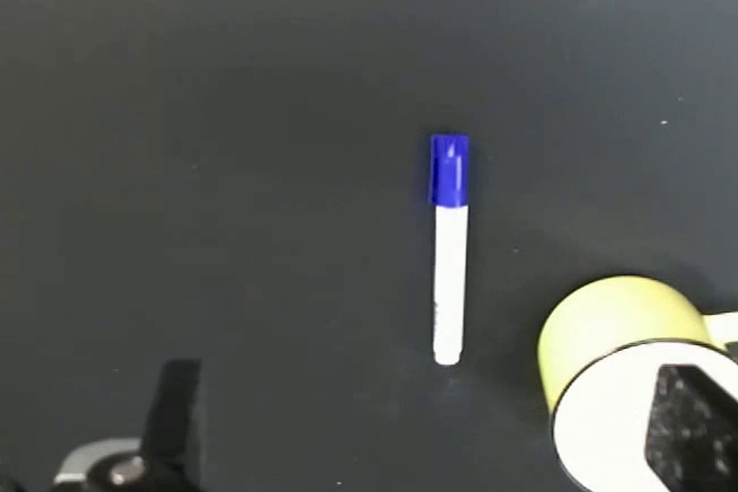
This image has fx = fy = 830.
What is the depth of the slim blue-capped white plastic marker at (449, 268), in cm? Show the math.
Real size ~ 13.3 cm
Edge pixels: (449, 133), (449, 365)
Apparent size = 365 - 133 = 232 px
Distance from the camera = focal length * real size / apparent size = 830 * 13.3 / 232 = 47.6 cm
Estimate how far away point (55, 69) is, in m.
0.446
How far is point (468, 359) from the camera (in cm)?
48.3
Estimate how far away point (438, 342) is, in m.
0.470
